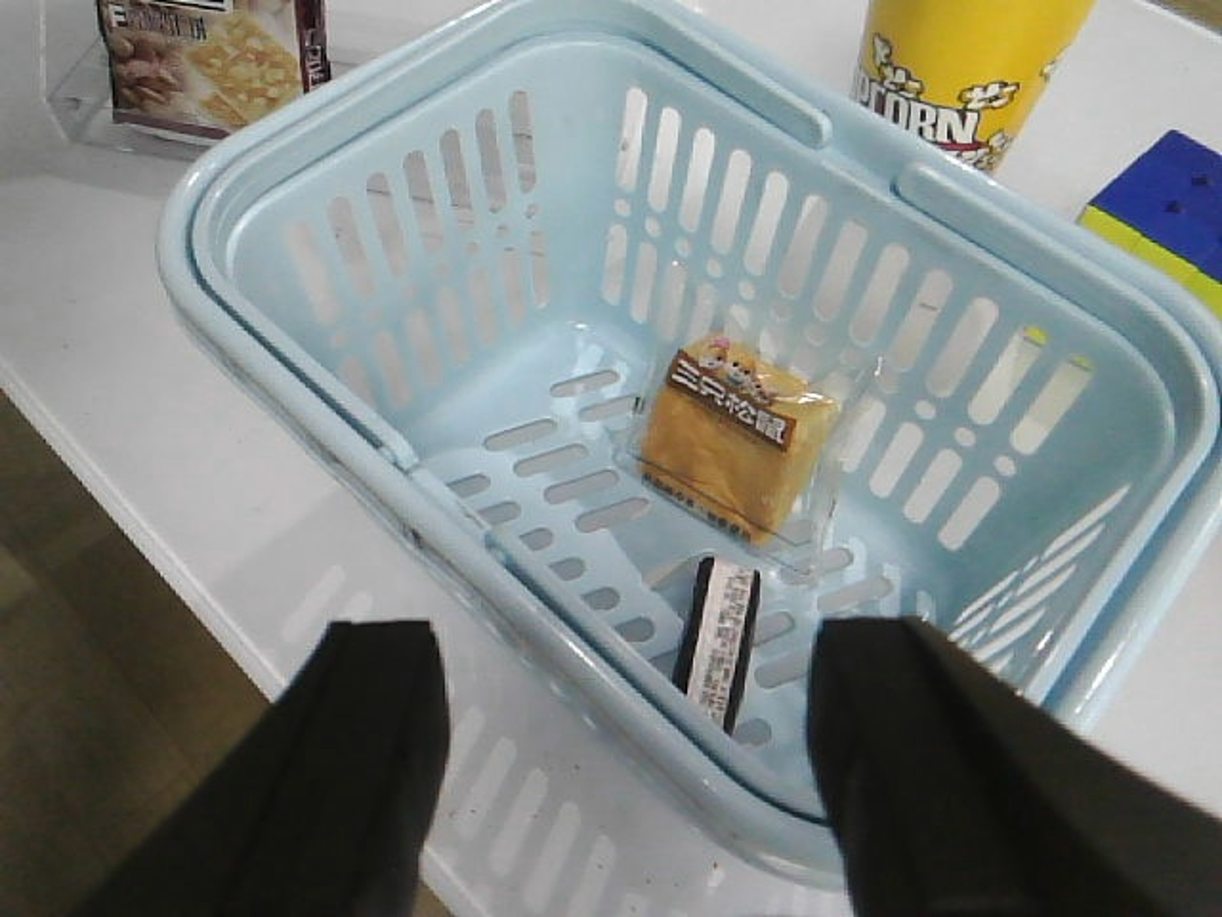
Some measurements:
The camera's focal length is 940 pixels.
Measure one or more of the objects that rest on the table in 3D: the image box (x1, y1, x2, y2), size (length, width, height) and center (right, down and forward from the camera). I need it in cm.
- brown snack package: [640, 334, 840, 544], [7.7, 4.4, 10.2], [5.1, 0.0, 42.6] cm

